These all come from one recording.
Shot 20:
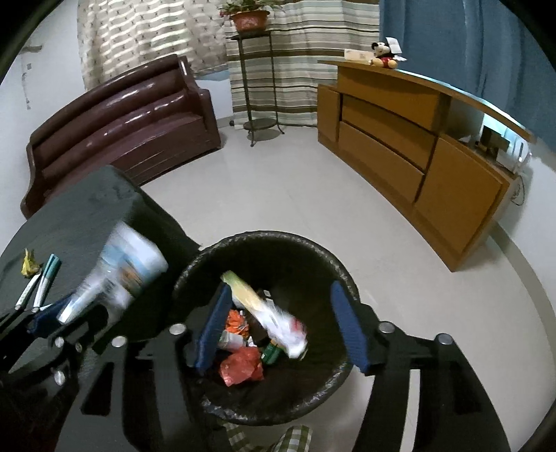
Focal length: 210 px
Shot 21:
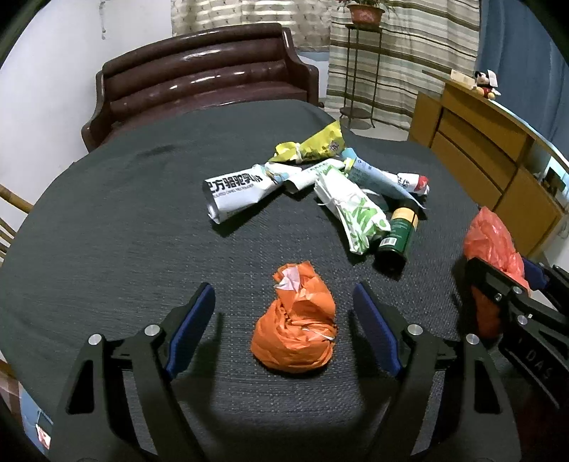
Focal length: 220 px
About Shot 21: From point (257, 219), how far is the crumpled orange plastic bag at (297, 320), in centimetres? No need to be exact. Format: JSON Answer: {"answer_cm": 11}
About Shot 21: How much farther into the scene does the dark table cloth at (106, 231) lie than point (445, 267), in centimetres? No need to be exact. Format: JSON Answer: {"answer_cm": 3}
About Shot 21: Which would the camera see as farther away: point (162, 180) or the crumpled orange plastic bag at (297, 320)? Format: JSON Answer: {"answer": "point (162, 180)"}
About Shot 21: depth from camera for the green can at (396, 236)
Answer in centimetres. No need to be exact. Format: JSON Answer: {"answer_cm": 14}
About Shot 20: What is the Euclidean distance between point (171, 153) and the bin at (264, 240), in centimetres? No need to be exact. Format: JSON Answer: {"answer_cm": 152}
